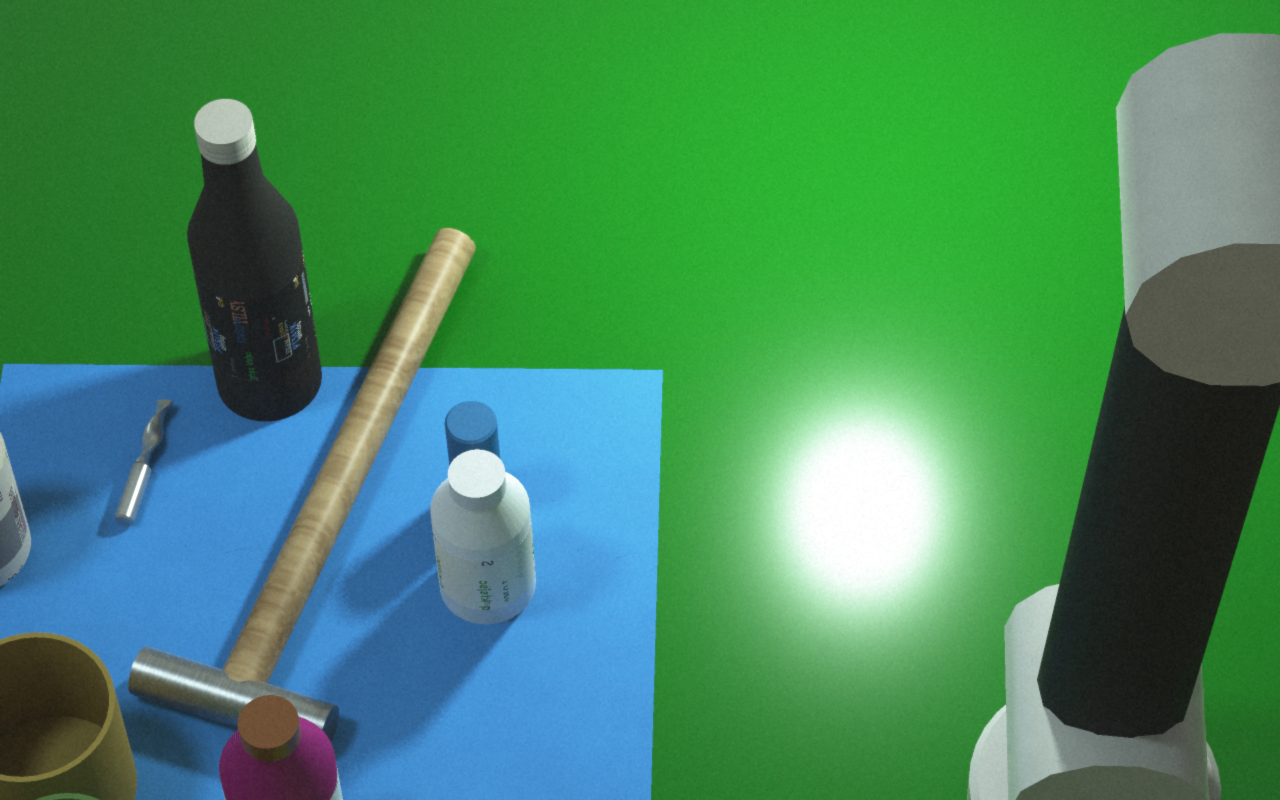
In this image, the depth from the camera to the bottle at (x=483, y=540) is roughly 1.95 m.
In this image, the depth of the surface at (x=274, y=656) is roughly 1.99 m.
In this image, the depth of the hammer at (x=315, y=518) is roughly 2.03 m.
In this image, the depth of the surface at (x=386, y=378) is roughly 2.08 m.
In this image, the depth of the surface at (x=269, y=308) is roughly 2.01 m.
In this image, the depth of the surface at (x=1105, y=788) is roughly 1.81 m.
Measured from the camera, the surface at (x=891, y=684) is 1.99 m away.
